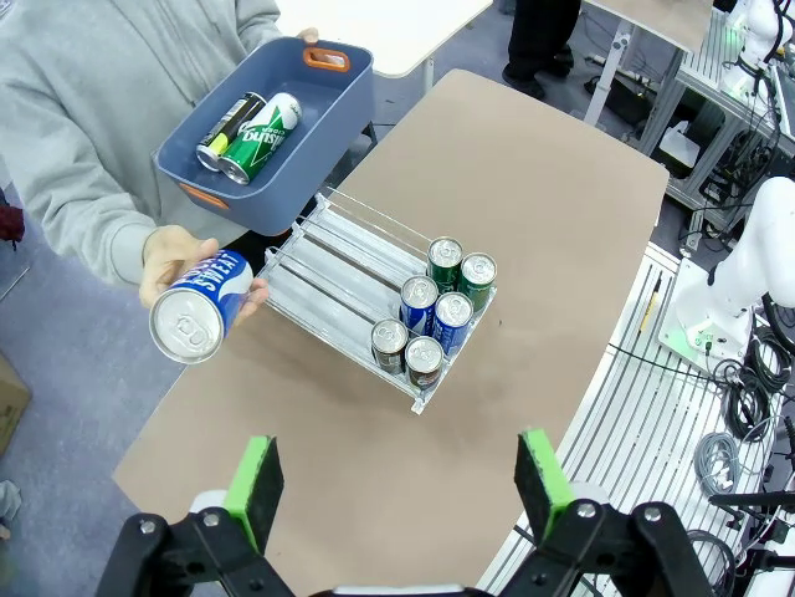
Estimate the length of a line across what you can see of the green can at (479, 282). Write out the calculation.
Real size ≈ 4.4 cm
Edges: (461, 276), (490, 286)
Size in pixels = √((490 - 461)² + (286 - 276)²) = 31 px
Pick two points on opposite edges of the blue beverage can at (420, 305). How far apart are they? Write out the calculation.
Real size ≈ 4.4 cm
Edges: (401, 305), (434, 305)
Size in pixels = 434 - 401 = 33 px
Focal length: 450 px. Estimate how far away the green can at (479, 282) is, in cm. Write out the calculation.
Distance = focal length × real size / size in pixels = 450 × 4.4 / 31 = 63.9 cm
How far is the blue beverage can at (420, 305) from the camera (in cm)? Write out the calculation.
Distance = focal length × real size / size in pixels = 450 × 4.4 / 33 = 60.0 cm
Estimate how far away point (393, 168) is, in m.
0.89
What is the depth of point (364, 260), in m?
0.79
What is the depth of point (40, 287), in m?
1.80
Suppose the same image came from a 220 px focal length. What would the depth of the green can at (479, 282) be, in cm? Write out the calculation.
Distance = focal length × real size / size in pixels = 220 × 4.4 / 31 = 31.2 cm
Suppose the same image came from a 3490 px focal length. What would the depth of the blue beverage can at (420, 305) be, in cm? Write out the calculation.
Distance = focal length × real size / size in pixels = 3490 × 4.4 / 33 = 465.3 cm
